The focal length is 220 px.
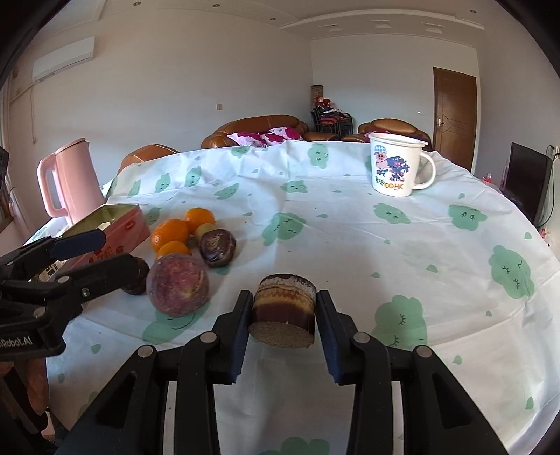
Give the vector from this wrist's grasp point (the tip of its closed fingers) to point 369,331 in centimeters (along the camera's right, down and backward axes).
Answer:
(6.0, 2.7, -0.3)

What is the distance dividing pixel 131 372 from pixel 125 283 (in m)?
0.07

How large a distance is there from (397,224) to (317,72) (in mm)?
5067

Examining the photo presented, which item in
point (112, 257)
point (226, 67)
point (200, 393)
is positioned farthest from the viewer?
point (226, 67)

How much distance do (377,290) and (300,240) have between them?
9.6 centimetres

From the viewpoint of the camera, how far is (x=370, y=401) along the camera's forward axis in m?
0.04

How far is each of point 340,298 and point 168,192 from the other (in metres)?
0.43

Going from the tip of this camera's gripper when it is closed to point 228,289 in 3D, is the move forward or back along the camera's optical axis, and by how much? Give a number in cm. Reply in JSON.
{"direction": "forward", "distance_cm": 4.9}

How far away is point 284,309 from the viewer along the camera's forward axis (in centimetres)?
9.7

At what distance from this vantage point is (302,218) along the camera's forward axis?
26.4 centimetres

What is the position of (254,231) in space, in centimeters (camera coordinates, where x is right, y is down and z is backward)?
(-3.3, -1.2, -25.6)

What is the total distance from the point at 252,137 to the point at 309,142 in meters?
2.31

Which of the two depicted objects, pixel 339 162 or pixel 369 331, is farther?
pixel 339 162

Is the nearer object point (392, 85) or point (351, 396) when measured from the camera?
point (351, 396)

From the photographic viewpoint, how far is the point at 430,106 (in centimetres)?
265.1

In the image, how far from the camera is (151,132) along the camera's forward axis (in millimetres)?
1968

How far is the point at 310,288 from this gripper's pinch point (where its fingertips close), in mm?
25

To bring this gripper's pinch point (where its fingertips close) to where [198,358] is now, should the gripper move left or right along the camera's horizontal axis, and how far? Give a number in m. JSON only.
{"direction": "left", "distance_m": 0.031}

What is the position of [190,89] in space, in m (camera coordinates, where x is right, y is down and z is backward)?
(-1.212, -1.995, -2.112)

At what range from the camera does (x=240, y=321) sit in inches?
3.57

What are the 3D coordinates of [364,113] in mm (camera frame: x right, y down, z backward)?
(1638, -2561, -3553)

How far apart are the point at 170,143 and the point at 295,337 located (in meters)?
2.85

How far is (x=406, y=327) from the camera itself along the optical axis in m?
0.13

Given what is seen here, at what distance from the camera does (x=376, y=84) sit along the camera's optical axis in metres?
3.06

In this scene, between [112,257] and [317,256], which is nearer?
[112,257]

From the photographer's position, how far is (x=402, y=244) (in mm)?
210

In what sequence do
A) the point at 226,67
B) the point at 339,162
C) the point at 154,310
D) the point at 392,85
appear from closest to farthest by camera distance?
the point at 154,310
the point at 339,162
the point at 226,67
the point at 392,85
